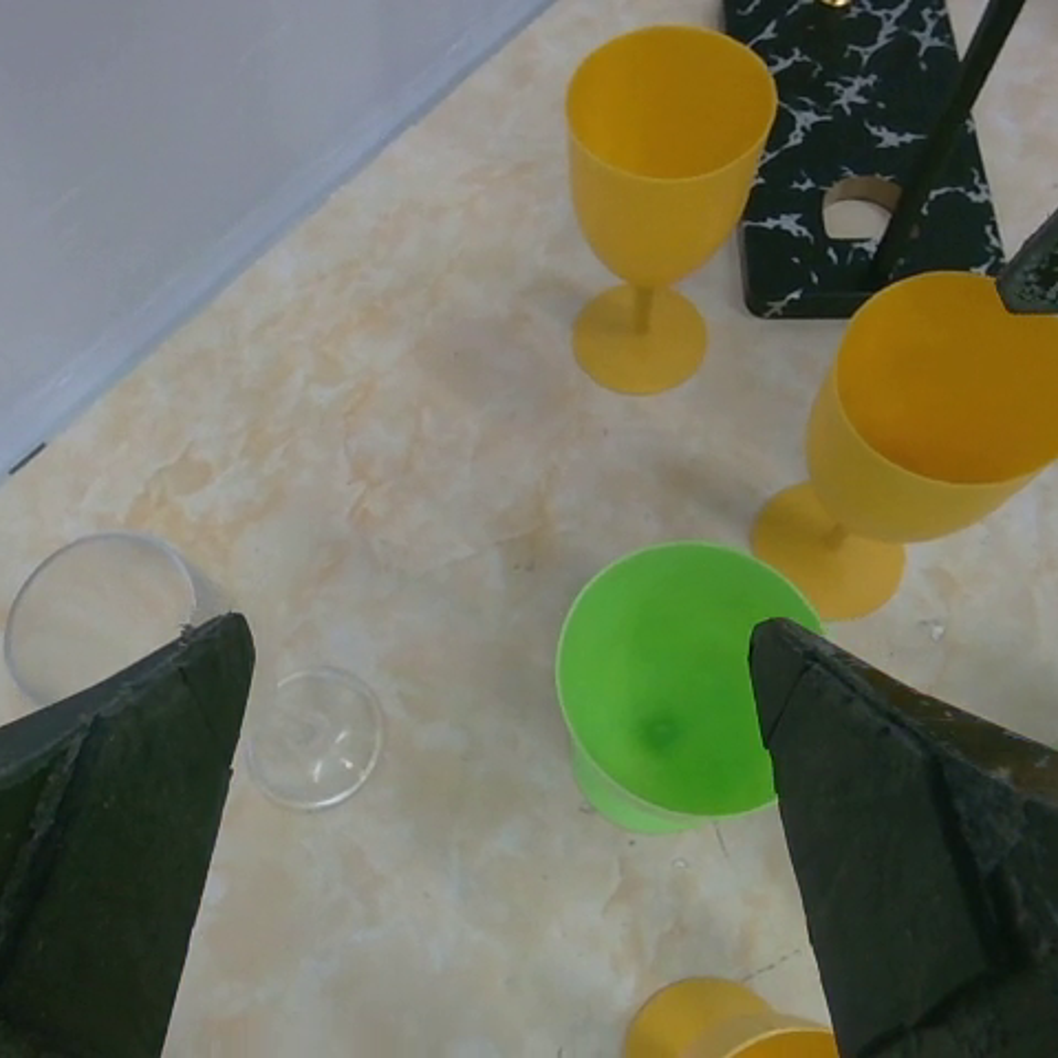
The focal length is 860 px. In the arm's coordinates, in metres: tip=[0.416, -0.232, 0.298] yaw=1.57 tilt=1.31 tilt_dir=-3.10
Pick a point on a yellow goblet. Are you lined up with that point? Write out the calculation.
Yellow goblet: pixel (673, 104)
Where the gripper would land if it went straight down: (585, 820)
Error right in the picture ≈ 0.056 m
Error up in the picture ≈ 0.278 m
Picture right, in the arm's axes = (cos(yaw), sin(yaw)) = (cos(1.57), sin(1.57)) = (0.001, 1.000)
Picture up, in the arm's axes = (-sin(yaw), cos(yaw)) = (-1.000, 0.001)
Move = error right · picture right + error up · picture up = 0.056 · (0.001, 1.000) + 0.278 · (-1.000, 0.001) = (-0.278, 0.056) m
Target = tip + move = (0.416, -0.232) + (-0.278, 0.056) = (0.138, -0.176) m
Distance to move = √((-0.278)² + 0.056²) = 0.284 m
Lined up (within 0.02 m)? 0.284 ≥ 0.02, so no
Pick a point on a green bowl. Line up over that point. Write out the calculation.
Green bowl: pixel (653, 644)
Where the gripper would land if it went straight down: (585, 820)
Error right in the picture ≈ 0.031 m
Error up in the picture ≈ 0.040 m
Picture right, in the arm's axes = (cos(yaw), sin(yaw)) = (cos(1.57), sin(1.57)) = (0.001, 1.000)
Picture up, in the arm's axes = (-sin(yaw), cos(yaw)) = (-1.000, 0.001)
Move = error right · picture right + error up · picture up = 0.031 · (0.001, 1.000) + 0.040 · (-1.000, 0.001) = (-0.040, 0.031) m
Target = tip + move = (0.416, -0.232) + (-0.040, 0.031) = (0.376, -0.201) m
Distance to move = √((-0.040)² + 0.031²) = 0.051 m
Lined up before the move (within 0.02 m)? 0.051 ≥ 0.02, so no
